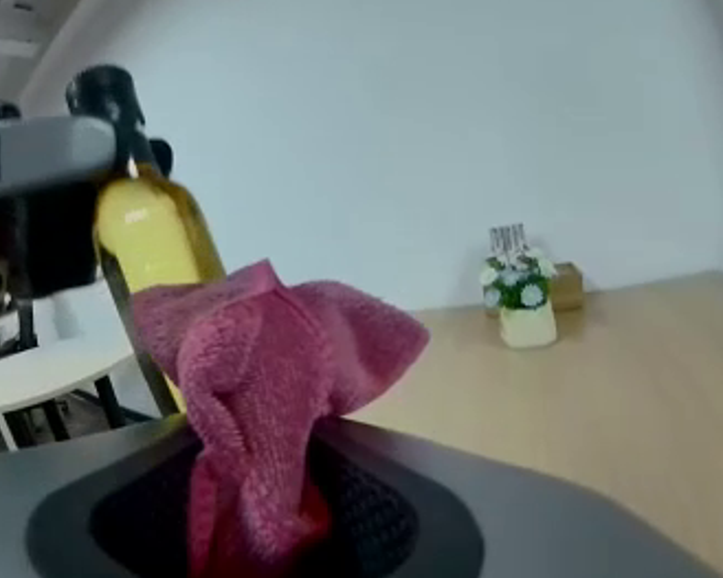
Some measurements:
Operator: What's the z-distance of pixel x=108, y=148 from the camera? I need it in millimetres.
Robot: 89 millimetres
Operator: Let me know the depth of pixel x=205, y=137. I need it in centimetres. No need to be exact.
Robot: 107 centimetres
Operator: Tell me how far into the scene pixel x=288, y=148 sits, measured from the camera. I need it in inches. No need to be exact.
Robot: 39 inches
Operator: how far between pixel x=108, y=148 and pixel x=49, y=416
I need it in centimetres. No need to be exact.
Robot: 203 centimetres
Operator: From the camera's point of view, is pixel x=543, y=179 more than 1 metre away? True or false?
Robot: false
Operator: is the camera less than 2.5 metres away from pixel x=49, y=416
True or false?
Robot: true
